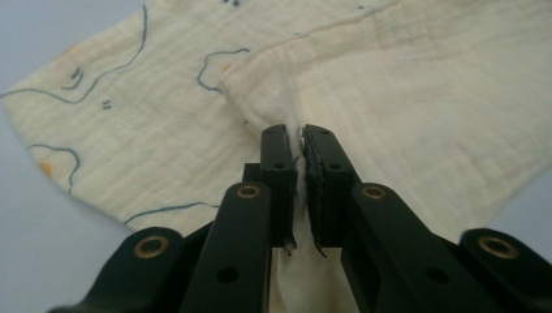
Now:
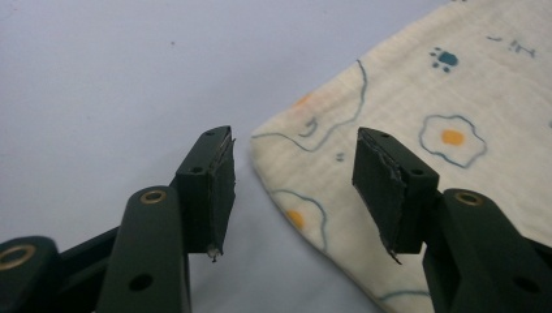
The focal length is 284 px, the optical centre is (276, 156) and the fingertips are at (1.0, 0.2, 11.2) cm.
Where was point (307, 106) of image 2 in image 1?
[70, 57]
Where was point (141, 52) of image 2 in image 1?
out of view
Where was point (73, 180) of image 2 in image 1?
out of view
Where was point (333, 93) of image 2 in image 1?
[104, 41]
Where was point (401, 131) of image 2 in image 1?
[179, 72]
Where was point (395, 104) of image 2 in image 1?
[177, 47]
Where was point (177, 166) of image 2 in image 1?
out of view
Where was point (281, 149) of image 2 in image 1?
[33, 104]
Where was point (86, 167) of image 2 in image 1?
out of view
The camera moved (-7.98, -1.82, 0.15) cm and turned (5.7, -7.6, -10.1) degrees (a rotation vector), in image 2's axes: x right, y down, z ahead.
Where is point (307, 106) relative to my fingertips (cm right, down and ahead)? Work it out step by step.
Match in image 1: (70, 57)
Lens distortion: small
With the camera's turn undone = (70, 57) rotated by (-5.7, 7.6, 10.1) degrees = (143, 66)
Shift in x = 143 - 307 = -164 px
Pixels from centre = 143 - 276 = -133 px
Depth = (focal length · move right - pixels from centre · move ahead) / shift = (284 · (-7.98) - (-133) · 0.15) / (-164) = (-2266.32 - (-19.95)) / (-164) = -2246.37 / (-164) = 13.7 cm
Right of the camera = (x - centre x) · depth / focal length = (307 - 276) · 13.7 / 284 = 1.5 cm
Down from the camera = (y - centre y) · depth / focal length = (106 - 156) · 13.7 / 284 = -2.4 cm
Offset = (right, down, depth) - fingertips = (1.5, -2.4, 13.7) - (1.0, 0.2, 11.2) = (0.5, -2.6, 2.5) cm
Is that point where the fingertips would close? no
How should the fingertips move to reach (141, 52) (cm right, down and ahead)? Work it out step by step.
Match in image 1: out of view, so can't triangulate
Estimated depth ≈ 15.4 cm
Right of the camera = (x - centre x) · depth / focal length = (141 - 276) · 15.4 / 284 = -7.3 cm
Down from the camera = (y - centre y) · depth / focal length = (52 - 156) · 15.4 / 284 = -5.6 cm
Offset = (right, down, depth) - fingertips = (-7.3, -5.6, 15.4) - (1.0, 0.2, 11.2) = (-8.3, -5.8, 4.2) cm
Is that point where the fingertips would close? no
